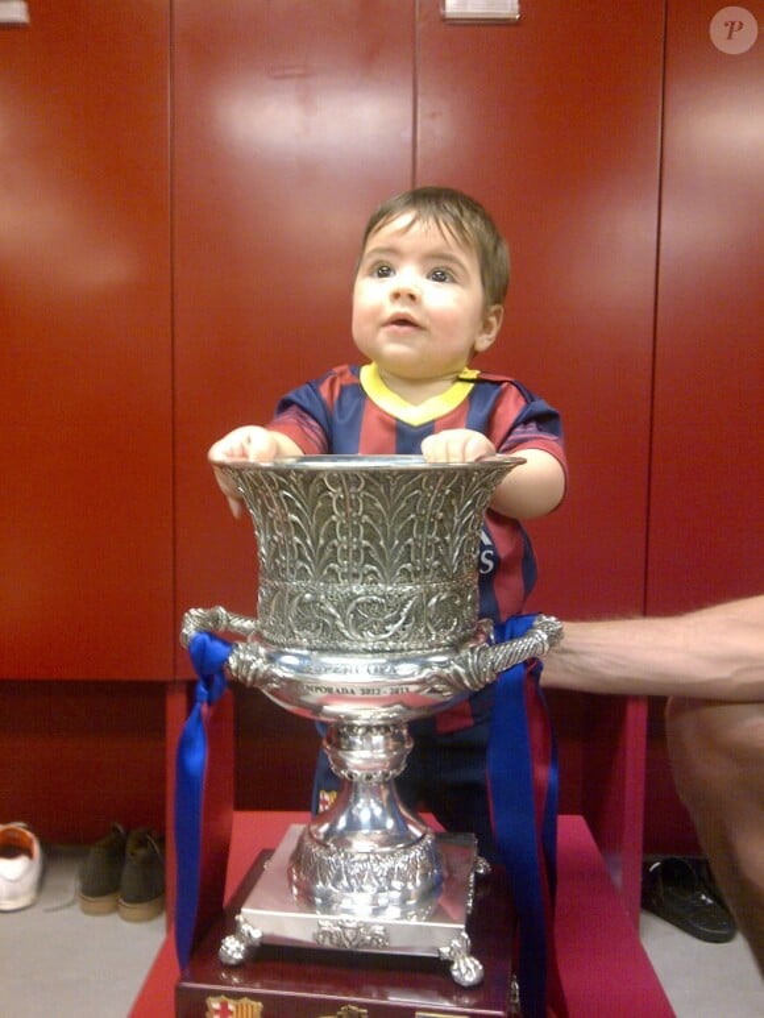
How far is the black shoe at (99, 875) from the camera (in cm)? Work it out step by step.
Edge pixels: (114, 825), (101, 915)
Physical span across the view ≈ 18.7 cm
Apparent span = √((114 − 101)² + (915 − 825)²) = 91 px
Focal length ≈ 910 px
Depth = focal length × physical span ÷ apparent span = 910 × 18.7 ÷ 91 = 187.0 cm
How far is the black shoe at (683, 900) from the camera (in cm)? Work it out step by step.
Edge pixels: (642, 905), (726, 905)
Physical span across the view ≈ 17.2 cm
Apparent span = 726 − 642 = 84 px
Depth = focal length × physical span ÷ apparent span = 910 × 17.2 ÷ 84 = 186.3 cm
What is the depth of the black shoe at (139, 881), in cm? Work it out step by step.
Edge pixels: (145, 829), (140, 922)
Physical span across the view ≈ 18.8 cm
Apparent span = √((145 − 140)² + (922 − 829)²) = 93 px
Depth = focal length × physical span ÷ apparent span = 910 × 18.8 ÷ 93 = 184.0 cm
